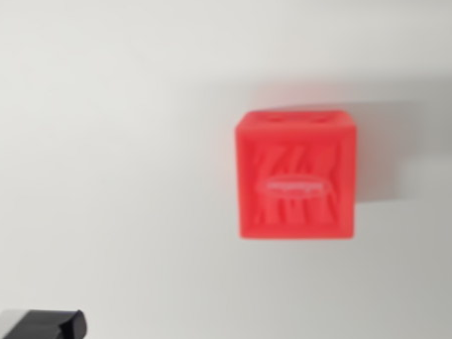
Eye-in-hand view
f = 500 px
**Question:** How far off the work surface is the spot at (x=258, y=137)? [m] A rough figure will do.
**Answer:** 0.05 m

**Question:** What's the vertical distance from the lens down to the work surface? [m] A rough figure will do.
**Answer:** 0.27 m

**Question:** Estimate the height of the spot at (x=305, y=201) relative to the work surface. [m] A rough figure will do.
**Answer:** 0.05 m

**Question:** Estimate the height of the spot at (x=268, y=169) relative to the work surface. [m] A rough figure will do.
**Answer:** 0.05 m

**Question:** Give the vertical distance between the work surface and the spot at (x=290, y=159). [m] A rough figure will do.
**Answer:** 0.05 m

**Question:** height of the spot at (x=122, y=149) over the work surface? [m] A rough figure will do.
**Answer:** 0.00 m

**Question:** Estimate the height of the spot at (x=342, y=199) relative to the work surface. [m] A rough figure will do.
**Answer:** 0.05 m

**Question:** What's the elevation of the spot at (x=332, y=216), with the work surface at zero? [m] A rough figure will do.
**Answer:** 0.05 m

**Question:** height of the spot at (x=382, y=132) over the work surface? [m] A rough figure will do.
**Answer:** 0.00 m

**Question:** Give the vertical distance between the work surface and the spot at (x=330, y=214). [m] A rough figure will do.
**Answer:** 0.05 m

